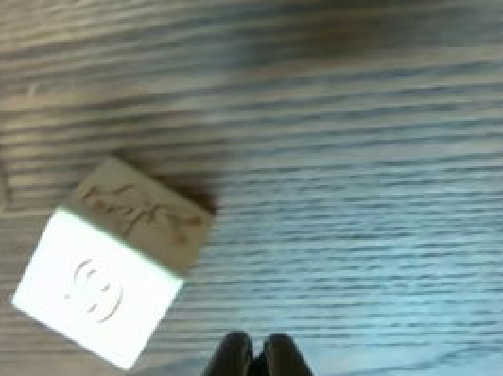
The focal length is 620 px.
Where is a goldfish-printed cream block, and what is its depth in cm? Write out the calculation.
Location: (127, 231)
Edge pixels: (67, 335), (156, 184)
Size in pixels = √((156 - 67)² + (335 - 184)²) = 175 px
Actual size ≈ 3.9 cm
Depth = focal length × actual size / size in pixels = 620 × 3.9 / 175 = 13.8 cm
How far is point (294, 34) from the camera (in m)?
0.134
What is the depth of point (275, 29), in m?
0.134
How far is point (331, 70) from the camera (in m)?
0.135
